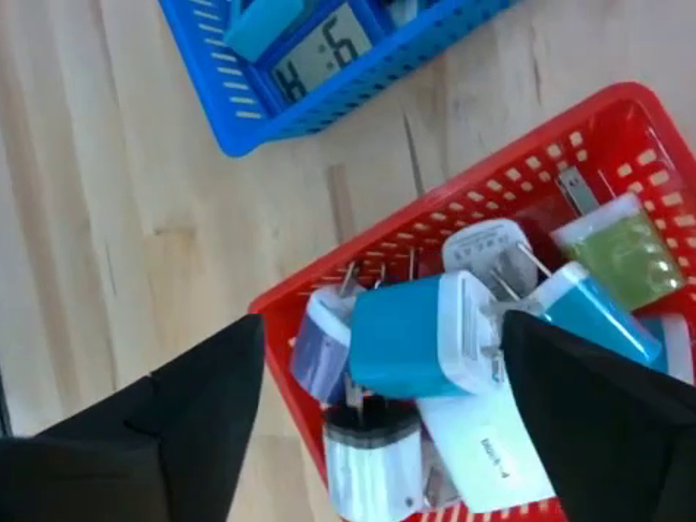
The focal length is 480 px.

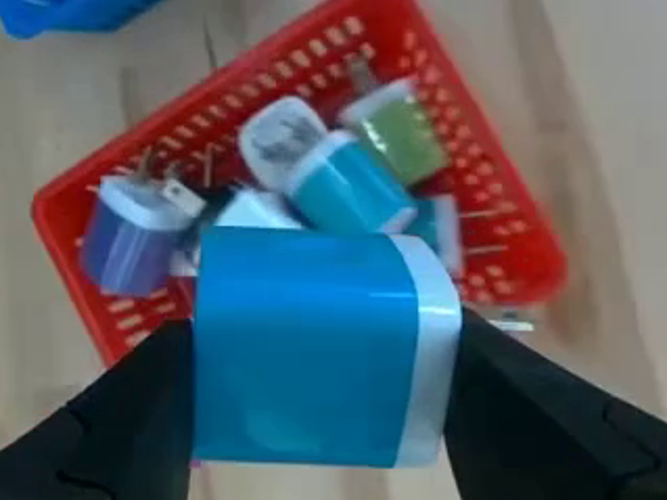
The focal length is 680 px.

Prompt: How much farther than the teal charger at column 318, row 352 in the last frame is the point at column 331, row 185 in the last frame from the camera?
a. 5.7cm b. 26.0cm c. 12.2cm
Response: c

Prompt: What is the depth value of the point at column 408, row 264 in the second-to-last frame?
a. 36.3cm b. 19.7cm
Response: b

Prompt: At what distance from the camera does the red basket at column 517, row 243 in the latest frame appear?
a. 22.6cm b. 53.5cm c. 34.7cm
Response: a

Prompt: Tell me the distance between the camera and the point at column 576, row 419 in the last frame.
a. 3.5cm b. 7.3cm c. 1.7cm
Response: b

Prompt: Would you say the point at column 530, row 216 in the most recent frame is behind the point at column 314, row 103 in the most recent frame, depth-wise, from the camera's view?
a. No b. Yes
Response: a

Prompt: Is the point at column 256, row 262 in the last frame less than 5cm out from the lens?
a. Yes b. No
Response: b

